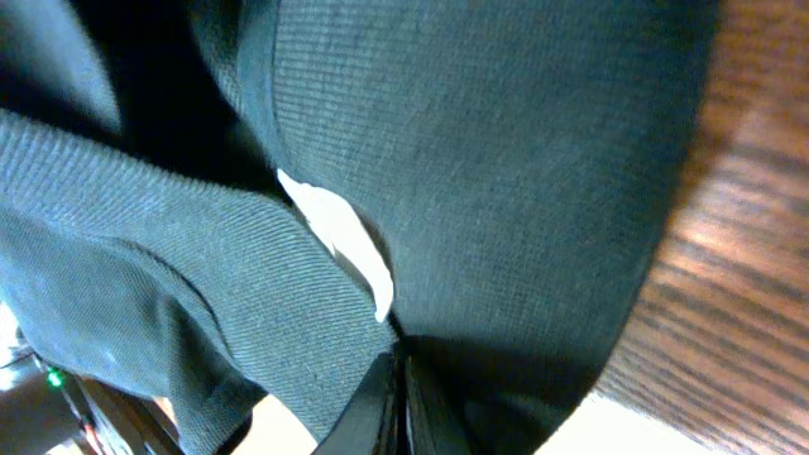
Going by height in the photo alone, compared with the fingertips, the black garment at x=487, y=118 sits higher.
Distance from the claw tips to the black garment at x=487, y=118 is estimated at 6.1 centimeters.
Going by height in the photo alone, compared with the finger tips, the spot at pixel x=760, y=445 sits lower.
